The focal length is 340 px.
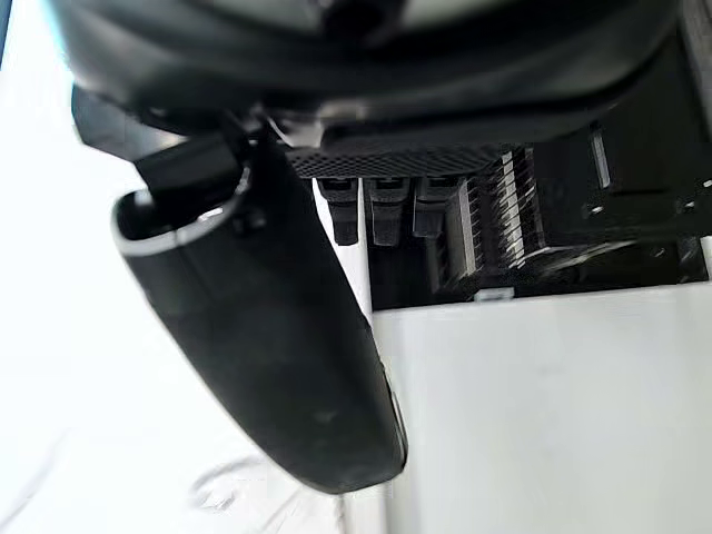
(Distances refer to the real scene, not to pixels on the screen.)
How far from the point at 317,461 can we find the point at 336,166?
0.072m

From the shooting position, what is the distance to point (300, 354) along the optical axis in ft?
0.204

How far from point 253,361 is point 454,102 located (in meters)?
0.054

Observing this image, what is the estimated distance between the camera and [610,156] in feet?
0.996

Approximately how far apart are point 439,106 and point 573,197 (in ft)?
1.076

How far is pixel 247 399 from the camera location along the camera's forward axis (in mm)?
66

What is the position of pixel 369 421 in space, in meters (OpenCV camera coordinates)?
(0.002, 0.035, 0.077)

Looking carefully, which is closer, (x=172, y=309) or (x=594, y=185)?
(x=172, y=309)

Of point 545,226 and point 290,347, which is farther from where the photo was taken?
point 545,226

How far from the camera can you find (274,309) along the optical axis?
0.057m

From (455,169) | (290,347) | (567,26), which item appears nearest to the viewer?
(567,26)

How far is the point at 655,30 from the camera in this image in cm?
4.4

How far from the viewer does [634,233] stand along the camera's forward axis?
309 millimetres

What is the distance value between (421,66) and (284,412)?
6.5cm

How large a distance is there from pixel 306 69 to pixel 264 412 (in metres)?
0.061

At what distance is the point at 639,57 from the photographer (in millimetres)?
47

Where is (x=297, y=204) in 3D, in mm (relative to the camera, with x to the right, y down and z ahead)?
(-11, -12, 59)

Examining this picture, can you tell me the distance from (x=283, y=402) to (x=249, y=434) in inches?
0.51

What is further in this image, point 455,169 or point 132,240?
point 455,169

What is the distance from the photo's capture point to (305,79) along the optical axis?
44 millimetres

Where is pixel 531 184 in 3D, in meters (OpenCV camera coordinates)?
(0.170, -0.086, 0.333)

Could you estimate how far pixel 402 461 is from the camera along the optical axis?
0.093 metres

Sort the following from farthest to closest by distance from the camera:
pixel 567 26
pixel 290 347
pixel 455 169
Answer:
1. pixel 455 169
2. pixel 290 347
3. pixel 567 26
